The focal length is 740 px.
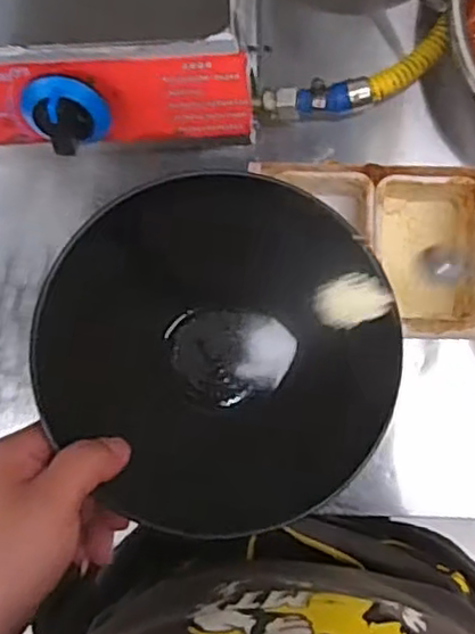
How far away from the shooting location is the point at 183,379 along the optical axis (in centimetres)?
47.2

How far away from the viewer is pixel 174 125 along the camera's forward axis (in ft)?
1.73

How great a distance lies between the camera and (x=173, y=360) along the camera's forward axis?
0.47 m

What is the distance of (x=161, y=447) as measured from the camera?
47.4 centimetres

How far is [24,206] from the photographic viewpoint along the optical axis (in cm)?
57.8

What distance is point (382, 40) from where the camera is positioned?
23.05 inches

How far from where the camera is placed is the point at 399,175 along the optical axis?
48.8 centimetres

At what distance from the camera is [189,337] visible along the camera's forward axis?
471mm

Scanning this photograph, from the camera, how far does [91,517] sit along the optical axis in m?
0.42
